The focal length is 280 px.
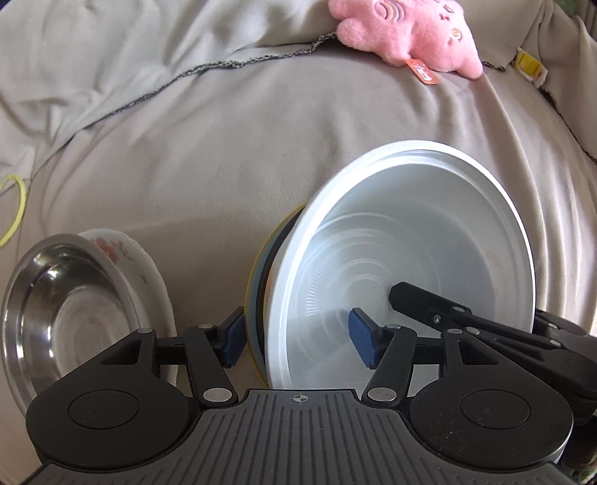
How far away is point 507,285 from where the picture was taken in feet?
0.384

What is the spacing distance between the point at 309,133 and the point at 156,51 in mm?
270

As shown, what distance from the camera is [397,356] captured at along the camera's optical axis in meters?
0.081

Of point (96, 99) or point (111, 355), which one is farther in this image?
point (96, 99)

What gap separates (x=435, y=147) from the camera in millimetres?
108

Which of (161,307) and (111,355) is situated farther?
(161,307)

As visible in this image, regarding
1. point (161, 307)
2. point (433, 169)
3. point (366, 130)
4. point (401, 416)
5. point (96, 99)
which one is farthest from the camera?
point (96, 99)

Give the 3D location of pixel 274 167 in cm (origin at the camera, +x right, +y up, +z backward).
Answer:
(-2.3, 7.4, -25.6)

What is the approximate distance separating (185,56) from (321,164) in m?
0.268

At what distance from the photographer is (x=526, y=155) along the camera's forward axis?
271 millimetres

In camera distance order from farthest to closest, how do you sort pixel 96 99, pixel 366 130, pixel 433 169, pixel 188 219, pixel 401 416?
pixel 96 99 → pixel 366 130 → pixel 188 219 → pixel 433 169 → pixel 401 416

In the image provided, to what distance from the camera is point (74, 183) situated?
26.1cm

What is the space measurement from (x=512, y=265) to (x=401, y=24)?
0.349 meters

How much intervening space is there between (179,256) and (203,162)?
0.328 feet

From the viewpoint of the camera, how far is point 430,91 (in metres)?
0.297

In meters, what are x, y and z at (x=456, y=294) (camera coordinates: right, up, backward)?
(0.094, -0.029, -0.146)

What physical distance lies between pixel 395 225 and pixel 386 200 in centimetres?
1.9

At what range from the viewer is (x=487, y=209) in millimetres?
117

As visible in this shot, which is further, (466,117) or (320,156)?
(466,117)

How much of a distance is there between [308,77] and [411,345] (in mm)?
331

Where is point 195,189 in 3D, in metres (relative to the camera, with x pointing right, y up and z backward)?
(-0.099, 0.054, -0.249)

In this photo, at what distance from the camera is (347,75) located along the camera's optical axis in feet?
1.014

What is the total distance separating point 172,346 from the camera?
8.6 cm
